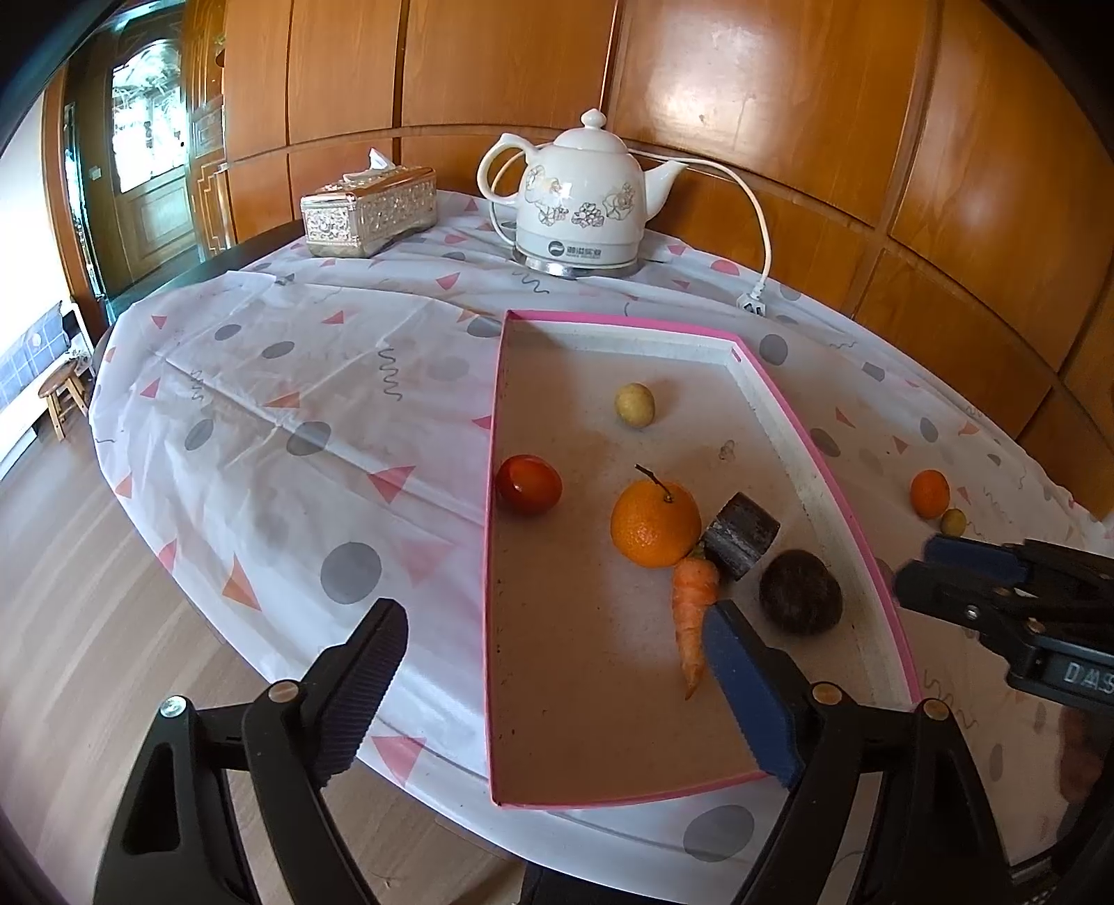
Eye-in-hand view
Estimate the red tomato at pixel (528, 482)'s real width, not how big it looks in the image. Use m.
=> 0.030 m
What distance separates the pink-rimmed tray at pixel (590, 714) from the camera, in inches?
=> 5.7 in
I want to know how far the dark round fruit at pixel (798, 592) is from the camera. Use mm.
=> 164 mm
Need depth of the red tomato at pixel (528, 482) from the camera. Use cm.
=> 19.0 cm
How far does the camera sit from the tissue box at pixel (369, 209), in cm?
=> 41.0 cm
